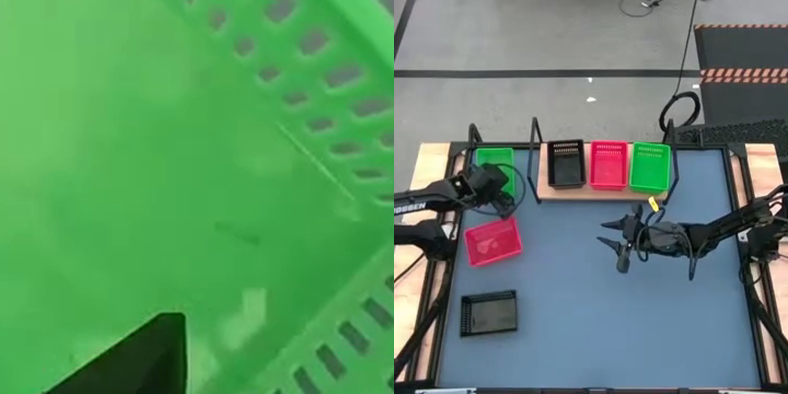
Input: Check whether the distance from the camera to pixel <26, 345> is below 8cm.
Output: No.
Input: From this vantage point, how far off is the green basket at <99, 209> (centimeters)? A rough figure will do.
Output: It's about 17cm away.
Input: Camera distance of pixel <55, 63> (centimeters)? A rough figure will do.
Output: Its depth is about 18cm.
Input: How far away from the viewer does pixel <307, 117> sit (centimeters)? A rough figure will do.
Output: It's about 15cm away.
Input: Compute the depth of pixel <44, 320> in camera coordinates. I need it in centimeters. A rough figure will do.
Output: Somewhere near 17cm.
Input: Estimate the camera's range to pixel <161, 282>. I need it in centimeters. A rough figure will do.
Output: Somewhere near 17cm.
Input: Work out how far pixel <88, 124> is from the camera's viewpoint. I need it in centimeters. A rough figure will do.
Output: Maybe 18cm.
